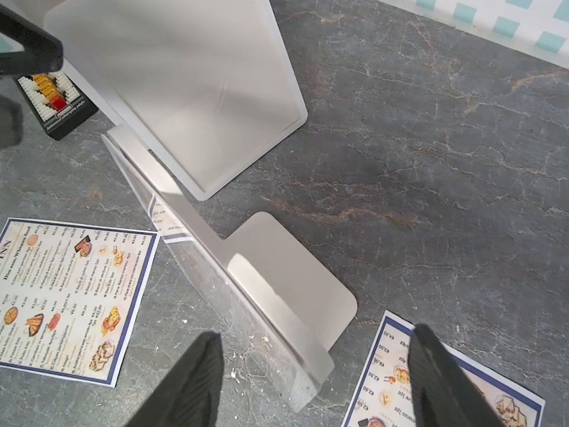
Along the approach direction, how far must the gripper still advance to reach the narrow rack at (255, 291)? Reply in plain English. Around 4.2 centimetres to go.
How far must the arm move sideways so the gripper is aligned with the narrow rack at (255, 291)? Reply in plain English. Estimate: 2.5 centimetres left.
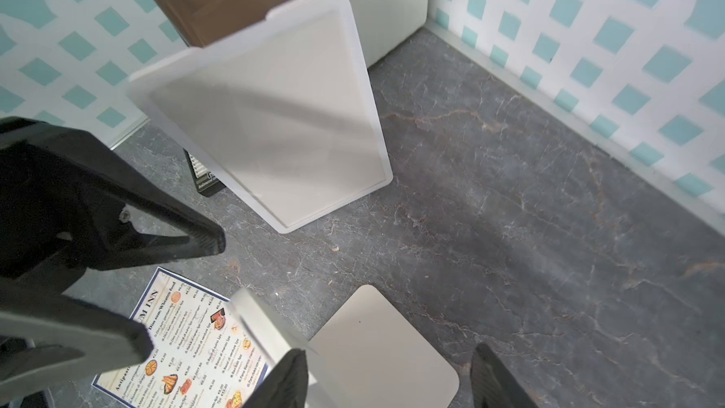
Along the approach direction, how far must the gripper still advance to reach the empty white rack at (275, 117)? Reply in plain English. Around 18.6 centimetres to go.
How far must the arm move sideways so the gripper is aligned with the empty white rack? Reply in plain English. Estimate: 9.7 centimetres left.
